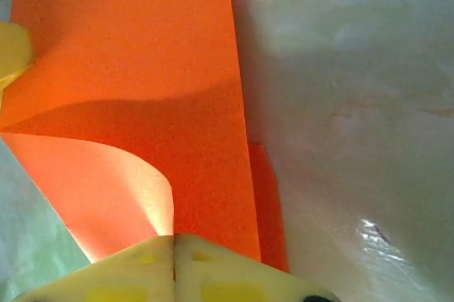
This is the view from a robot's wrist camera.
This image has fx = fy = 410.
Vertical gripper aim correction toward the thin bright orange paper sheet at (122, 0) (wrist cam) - up
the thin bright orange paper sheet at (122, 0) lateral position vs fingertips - left: 1.7 cm
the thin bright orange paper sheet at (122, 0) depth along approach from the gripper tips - 7.4 cm
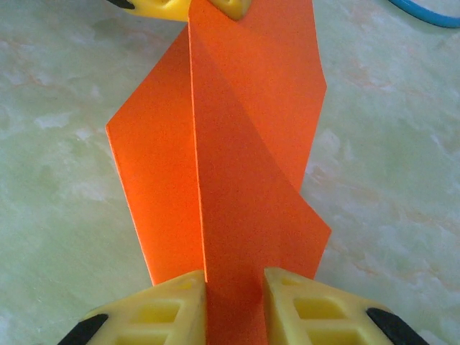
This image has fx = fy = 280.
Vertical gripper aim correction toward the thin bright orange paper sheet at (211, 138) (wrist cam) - up
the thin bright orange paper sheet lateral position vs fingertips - left: 1.0 cm
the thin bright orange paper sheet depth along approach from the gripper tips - 3.6 cm
